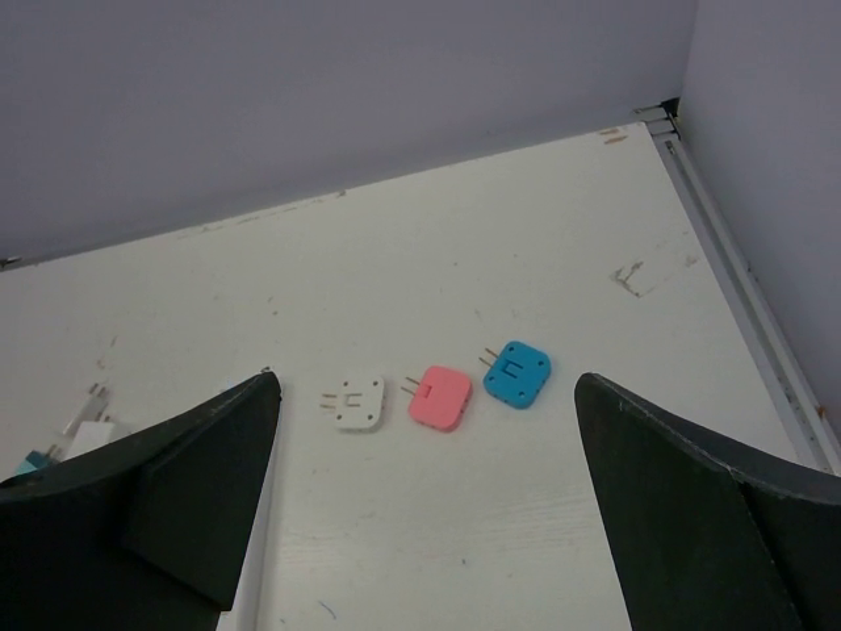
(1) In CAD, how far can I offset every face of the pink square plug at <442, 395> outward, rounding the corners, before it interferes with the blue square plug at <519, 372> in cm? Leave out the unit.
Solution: 1.1
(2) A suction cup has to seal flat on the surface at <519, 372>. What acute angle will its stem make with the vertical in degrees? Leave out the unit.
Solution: 2
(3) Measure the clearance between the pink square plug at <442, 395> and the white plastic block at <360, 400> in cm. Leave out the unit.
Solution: 2.5
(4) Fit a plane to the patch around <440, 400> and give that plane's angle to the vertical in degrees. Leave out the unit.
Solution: 89
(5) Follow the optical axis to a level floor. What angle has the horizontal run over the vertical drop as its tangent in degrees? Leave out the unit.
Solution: 36
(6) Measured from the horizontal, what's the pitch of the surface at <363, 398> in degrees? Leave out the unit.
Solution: 0
